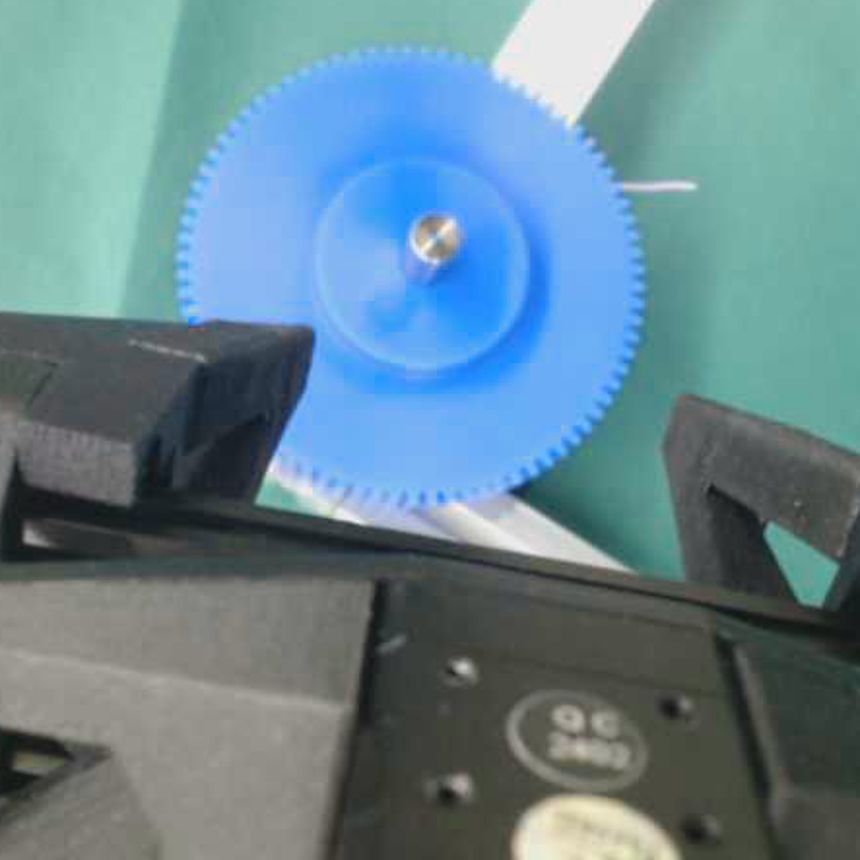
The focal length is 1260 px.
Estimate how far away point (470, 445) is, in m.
0.32
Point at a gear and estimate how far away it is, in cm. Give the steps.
Pixel: (396, 204)
Endpoints: (295, 76), (538, 471)
Span in the image = √((538 − 295)² + (471 − 76)²) = 464 px
Actual span ≈ 11.7 cm
Distance = focal length × actual span / span in the image = 1260 × 11.7 / 464 = 31.8 cm
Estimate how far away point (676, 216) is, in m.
0.37
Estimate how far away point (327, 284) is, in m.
0.30
